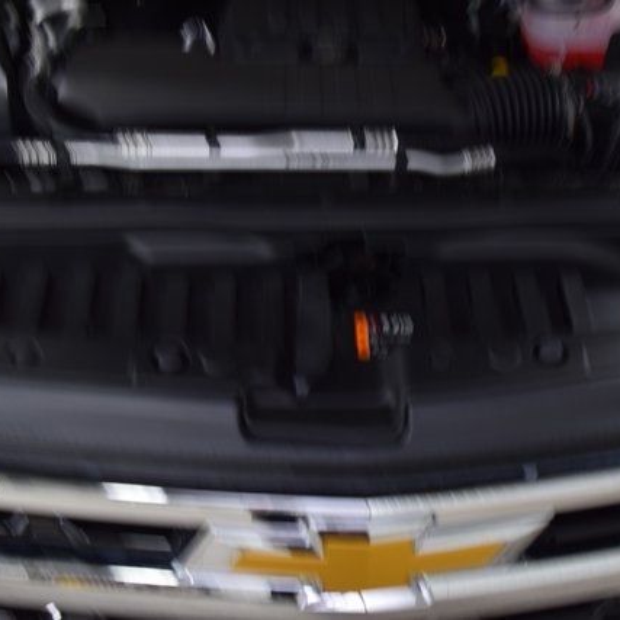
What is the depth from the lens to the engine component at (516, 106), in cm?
116.0
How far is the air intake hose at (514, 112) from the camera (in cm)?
116.0
